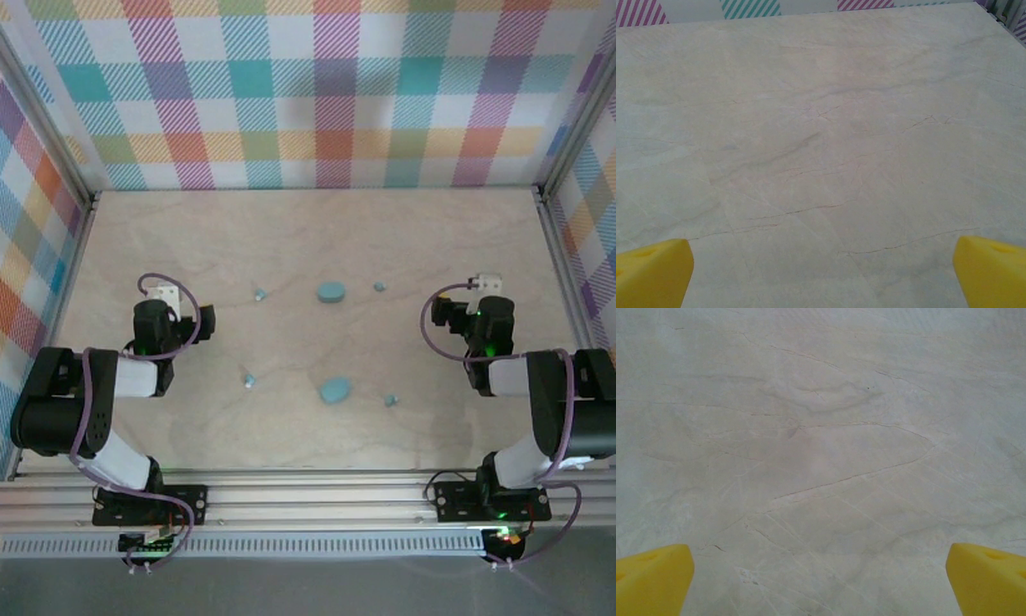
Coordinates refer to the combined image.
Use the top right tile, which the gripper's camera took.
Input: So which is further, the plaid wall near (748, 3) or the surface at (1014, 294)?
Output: The plaid wall near (748, 3) is farther.
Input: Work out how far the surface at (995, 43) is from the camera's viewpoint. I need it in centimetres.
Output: Roughly 30.6cm.
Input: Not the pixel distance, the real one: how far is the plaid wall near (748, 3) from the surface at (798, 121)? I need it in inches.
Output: About 10.4in.
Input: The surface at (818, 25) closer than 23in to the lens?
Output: yes
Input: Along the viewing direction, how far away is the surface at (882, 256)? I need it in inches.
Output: Maybe 6.2in.
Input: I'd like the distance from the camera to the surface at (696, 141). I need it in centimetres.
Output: Depth: 22.4cm.
